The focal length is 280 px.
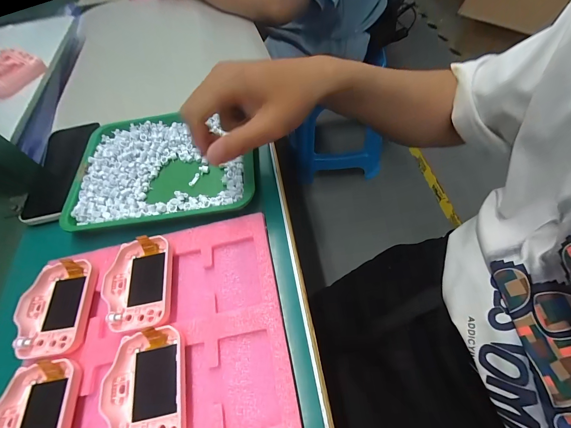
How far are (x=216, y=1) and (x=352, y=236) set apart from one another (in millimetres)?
1084

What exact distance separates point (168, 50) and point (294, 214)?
30.34 inches

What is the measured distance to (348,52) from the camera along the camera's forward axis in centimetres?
77.3

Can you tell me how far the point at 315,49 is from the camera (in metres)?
0.747

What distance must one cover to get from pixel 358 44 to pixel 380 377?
794 millimetres

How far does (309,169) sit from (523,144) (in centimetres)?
89.3

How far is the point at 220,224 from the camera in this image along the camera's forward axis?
0.286 m

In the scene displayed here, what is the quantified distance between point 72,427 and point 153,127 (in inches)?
12.68

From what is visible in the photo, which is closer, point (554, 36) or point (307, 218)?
point (554, 36)

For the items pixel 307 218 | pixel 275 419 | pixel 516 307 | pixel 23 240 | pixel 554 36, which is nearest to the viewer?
pixel 275 419

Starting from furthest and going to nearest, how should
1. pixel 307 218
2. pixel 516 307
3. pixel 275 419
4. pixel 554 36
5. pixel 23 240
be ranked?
pixel 307 218, pixel 23 240, pixel 516 307, pixel 554 36, pixel 275 419

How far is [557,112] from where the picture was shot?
24.9cm

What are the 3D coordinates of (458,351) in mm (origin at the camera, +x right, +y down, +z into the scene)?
(199, 159, 319)

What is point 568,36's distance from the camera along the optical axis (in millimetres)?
226

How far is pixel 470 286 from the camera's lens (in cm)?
33.2

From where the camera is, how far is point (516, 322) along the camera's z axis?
0.914 ft

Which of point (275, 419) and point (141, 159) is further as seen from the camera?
point (141, 159)

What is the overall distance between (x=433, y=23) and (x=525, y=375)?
6.850ft

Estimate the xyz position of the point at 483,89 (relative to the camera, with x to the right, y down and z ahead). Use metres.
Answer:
(0.215, -0.135, 0.300)

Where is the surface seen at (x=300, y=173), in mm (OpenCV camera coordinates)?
(63, -172, 1164)

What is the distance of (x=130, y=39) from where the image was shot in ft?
2.626

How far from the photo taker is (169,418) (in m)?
0.205
